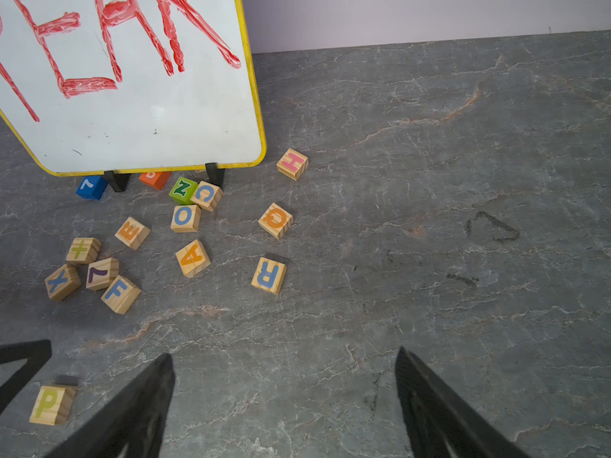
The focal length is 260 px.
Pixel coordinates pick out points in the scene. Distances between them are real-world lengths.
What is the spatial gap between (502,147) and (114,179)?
0.50 m

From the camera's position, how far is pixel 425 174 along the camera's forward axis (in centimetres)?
32.2

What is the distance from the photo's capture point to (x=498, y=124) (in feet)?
1.12

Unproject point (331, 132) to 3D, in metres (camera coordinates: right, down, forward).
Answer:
(0.034, -0.125, 0.358)

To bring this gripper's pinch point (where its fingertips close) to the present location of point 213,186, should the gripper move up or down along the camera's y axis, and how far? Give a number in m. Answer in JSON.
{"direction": "up", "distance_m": 0.099}

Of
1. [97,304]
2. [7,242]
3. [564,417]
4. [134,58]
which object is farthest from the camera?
[7,242]

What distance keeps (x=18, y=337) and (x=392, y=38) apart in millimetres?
640

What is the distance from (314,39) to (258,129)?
0.24m

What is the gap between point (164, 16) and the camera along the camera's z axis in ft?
0.74

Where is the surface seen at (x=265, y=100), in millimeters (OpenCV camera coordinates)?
(-63, -187, 392)

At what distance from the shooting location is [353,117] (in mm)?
366

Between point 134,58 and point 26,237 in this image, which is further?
point 26,237

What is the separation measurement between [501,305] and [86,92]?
1.596 feet

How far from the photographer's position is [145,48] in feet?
0.80

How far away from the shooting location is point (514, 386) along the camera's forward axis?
0.24 metres

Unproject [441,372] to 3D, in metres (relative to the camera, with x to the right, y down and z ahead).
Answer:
(0.119, 0.119, 0.244)

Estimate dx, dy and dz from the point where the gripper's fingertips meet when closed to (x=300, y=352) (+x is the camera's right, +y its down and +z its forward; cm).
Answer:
(0.2, 6.5, 16.0)

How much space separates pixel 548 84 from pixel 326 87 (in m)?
0.29

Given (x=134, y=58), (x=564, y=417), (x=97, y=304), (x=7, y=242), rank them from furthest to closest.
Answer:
1. (x=7, y=242)
2. (x=97, y=304)
3. (x=134, y=58)
4. (x=564, y=417)

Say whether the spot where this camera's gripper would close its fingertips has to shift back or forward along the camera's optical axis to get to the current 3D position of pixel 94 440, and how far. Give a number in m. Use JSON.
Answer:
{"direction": "back", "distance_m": 0.040}

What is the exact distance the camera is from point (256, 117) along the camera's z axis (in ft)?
0.92

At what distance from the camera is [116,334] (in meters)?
0.27

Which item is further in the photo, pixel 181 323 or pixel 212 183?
pixel 212 183

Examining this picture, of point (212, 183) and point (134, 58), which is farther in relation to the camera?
point (212, 183)

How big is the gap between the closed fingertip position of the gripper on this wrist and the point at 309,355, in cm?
17.2

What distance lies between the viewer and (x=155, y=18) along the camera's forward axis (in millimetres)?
228

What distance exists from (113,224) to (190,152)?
0.14 m
